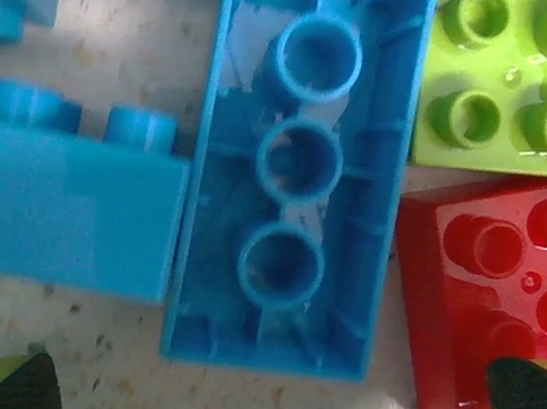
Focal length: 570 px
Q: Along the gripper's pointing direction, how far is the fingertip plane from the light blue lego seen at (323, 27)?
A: About 19 millimetres.
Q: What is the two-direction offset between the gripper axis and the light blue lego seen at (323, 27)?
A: Right: 6 millimetres, up: 54 millimetres.
